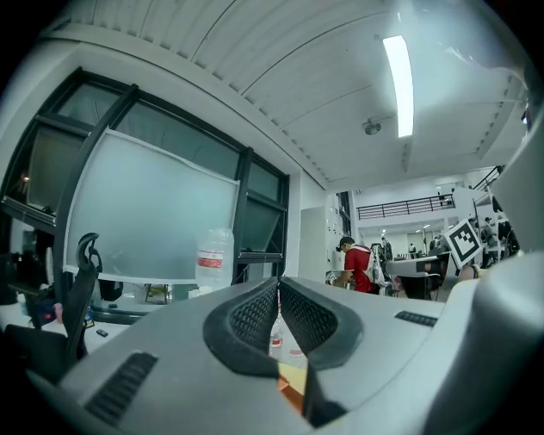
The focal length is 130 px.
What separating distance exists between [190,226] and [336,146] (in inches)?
92.61

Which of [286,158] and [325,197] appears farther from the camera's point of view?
[325,197]

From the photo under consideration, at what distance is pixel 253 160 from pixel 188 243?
1.481 meters

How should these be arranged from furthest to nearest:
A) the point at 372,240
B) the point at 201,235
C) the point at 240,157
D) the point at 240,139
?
the point at 372,240
the point at 240,157
the point at 240,139
the point at 201,235

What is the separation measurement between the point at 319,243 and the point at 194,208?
1.585m

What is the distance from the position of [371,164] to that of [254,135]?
2269mm

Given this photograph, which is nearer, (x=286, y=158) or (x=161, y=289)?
(x=161, y=289)

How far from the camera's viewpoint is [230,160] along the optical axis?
166.5cm

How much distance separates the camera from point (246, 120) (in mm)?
1329

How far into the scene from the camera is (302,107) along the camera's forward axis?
1.292 meters

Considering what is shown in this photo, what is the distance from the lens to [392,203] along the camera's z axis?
18.848 feet

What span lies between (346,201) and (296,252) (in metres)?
6.175

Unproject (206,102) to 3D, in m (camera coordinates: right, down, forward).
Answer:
(-0.693, -1.194, 1.008)

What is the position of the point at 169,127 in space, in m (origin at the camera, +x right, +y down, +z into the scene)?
(-1.152, -0.996, 1.055)

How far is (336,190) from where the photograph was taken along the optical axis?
9.453 ft

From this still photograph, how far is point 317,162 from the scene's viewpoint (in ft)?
7.648

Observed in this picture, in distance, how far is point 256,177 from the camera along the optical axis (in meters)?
1.991

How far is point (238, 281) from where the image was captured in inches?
73.96

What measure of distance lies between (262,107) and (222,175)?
1010mm

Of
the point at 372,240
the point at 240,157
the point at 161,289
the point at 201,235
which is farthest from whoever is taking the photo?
the point at 372,240

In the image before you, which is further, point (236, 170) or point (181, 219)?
point (236, 170)

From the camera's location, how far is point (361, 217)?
682.7 cm

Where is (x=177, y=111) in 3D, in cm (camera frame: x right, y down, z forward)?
(-105.9, -118.0, 102.0)
